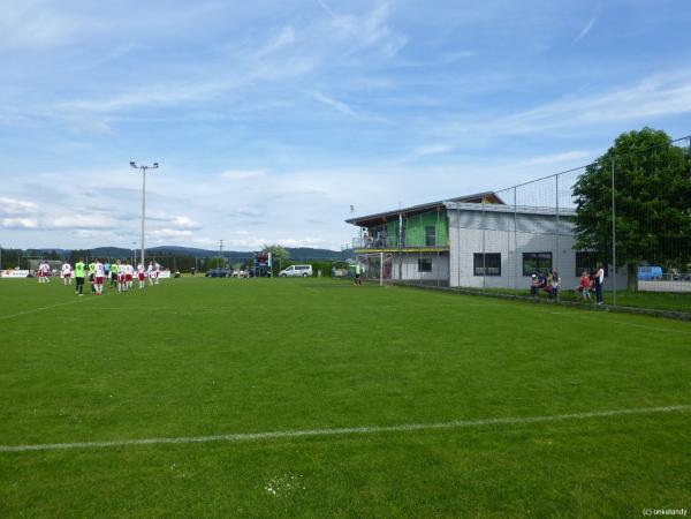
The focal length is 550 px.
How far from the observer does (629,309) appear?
1648 centimetres

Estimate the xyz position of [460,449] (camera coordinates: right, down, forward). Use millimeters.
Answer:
(960, 1587, 4609)

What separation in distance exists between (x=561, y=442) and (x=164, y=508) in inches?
129

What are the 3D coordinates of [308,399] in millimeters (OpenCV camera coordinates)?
(-420, 1569, 6172)

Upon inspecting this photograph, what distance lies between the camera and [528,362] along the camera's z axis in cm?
835

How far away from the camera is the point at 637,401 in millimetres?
6059

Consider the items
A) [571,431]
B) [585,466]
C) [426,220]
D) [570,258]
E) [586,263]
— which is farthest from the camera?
[426,220]

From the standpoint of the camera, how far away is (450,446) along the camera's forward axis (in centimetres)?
466

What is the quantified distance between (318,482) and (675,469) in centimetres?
270

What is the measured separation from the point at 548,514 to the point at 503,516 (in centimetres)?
29

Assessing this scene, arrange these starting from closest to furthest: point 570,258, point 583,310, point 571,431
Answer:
point 571,431
point 583,310
point 570,258

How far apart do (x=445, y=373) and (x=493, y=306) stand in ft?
40.3

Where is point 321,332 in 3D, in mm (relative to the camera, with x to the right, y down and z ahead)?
(-508, 1574, 11844)

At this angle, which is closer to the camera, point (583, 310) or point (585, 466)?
point (585, 466)

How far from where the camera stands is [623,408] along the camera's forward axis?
19.0 ft

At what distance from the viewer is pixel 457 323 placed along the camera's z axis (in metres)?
13.6

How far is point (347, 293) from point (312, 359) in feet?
64.3

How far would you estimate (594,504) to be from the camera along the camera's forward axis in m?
3.63

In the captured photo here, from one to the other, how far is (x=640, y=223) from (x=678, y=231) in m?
2.59

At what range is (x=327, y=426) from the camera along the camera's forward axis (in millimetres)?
5223

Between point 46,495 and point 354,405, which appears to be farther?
point 354,405

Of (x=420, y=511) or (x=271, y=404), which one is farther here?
(x=271, y=404)

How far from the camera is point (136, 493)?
381 cm
